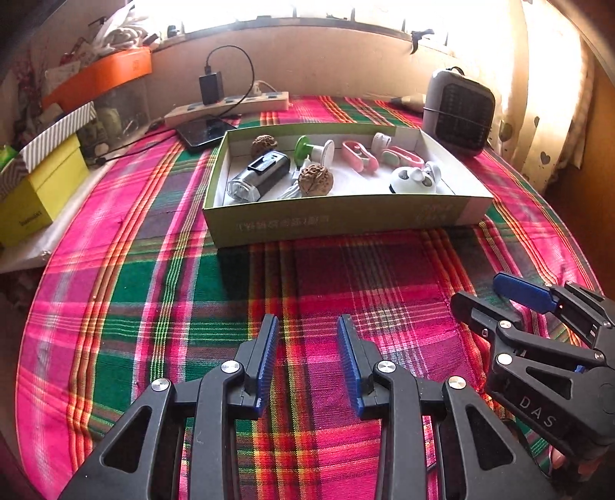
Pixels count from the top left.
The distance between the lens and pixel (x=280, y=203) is 14 centimeters.
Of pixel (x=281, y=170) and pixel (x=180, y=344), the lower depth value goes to pixel (x=180, y=344).
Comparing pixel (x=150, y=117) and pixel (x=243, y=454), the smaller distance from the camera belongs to pixel (x=243, y=454).
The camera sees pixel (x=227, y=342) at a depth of 12 centimeters.
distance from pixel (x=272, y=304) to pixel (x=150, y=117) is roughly 63 centimeters
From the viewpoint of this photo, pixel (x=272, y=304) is 14 centimeters away.
